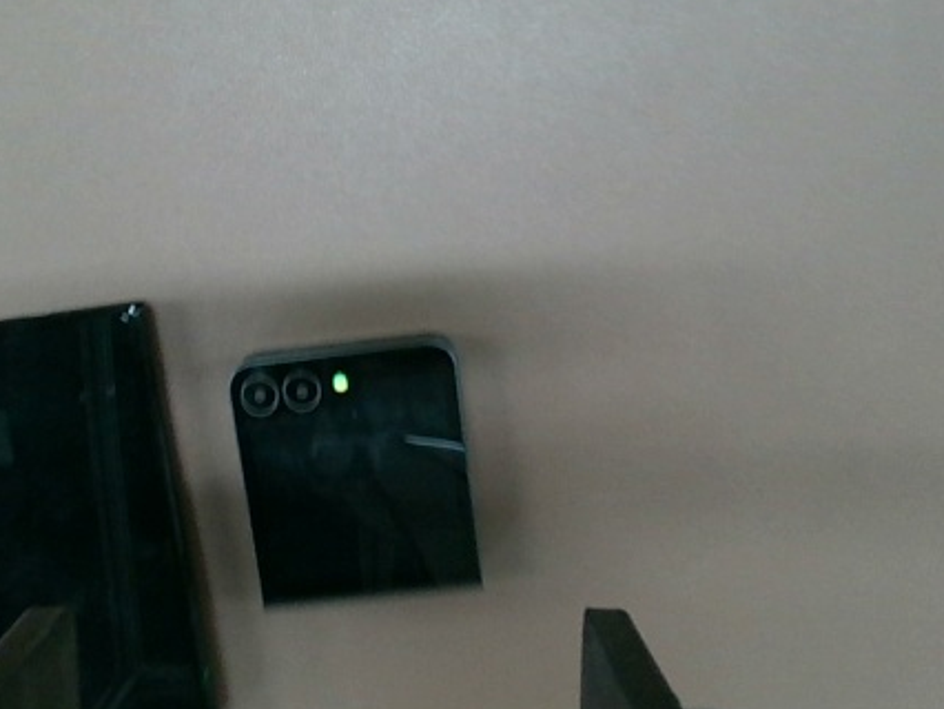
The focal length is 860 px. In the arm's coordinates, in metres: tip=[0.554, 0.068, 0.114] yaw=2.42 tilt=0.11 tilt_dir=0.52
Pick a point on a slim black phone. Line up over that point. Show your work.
Slim black phone: pixel (349, 428)
Going straight down, the gripper lands at: (363, 435)
Error right in the image ≈ -0.005 m
Error up in the image ≈ 0.002 m
Image right, in the arm's axes = (cos(yaw), sin(yaw)) = (cos(2.42), sin(2.42)) = (-0.751, 0.661)
Image up, in the arm's axes = (-sin(yaw), cos(yaw)) = (-0.661, -0.751)
Move = error right × image right + error up × image up = -0.005 × (-0.751, 0.661) + 0.002 × (-0.661, -0.751) = (0.002, -0.005) m
New position = tip + move = (0.554, 0.068) + (0.002, -0.005) = (0.556, 0.063) m
Distance to move = √(0.002² + (-0.005)²) = 0.005 m
Lined up before moving (within 0.02 m)? 0.005 < 0.02, so yes
